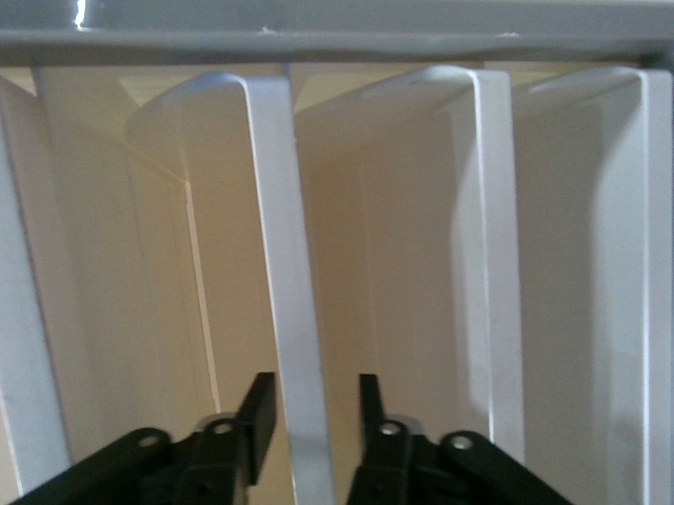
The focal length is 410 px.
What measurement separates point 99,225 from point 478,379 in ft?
0.47

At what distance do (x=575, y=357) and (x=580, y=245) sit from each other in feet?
0.17

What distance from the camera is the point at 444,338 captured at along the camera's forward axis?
15.9 cm

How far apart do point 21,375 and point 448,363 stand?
0.13m

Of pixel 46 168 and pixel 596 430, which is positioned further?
pixel 596 430

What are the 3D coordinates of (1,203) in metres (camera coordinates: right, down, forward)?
(-0.078, -0.012, 0.093)

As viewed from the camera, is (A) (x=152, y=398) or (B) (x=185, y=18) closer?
(B) (x=185, y=18)

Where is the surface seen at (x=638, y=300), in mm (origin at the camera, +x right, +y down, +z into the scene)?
(113, 16, 153)

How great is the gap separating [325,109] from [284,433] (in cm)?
15.5

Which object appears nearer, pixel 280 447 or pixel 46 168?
pixel 46 168

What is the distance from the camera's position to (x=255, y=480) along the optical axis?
0.439 feet

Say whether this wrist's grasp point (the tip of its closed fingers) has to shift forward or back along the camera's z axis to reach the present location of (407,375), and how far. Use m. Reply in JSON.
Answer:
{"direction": "forward", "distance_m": 0.035}

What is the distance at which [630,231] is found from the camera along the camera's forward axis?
0.15 meters

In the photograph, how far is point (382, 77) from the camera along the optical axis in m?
0.13

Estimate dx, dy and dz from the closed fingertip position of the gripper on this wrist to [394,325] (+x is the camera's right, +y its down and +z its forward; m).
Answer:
(0.038, -0.027, 0.044)

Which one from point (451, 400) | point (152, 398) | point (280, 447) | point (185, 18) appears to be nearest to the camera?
point (185, 18)

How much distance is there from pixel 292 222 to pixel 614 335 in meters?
0.14

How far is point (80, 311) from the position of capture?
121 millimetres

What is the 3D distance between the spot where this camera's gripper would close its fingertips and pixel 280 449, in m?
0.07

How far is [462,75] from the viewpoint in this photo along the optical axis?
4.76 inches

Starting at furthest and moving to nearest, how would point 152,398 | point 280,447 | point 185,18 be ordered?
point 280,447, point 152,398, point 185,18

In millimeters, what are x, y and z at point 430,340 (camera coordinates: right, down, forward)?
(38, 35, 172)

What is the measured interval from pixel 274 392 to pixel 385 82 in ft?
0.39

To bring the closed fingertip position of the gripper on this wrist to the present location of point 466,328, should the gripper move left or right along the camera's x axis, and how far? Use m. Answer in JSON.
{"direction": "right", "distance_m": 0.054}

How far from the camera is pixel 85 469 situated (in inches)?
3.82

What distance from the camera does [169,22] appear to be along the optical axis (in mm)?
96

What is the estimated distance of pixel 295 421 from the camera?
11.2cm
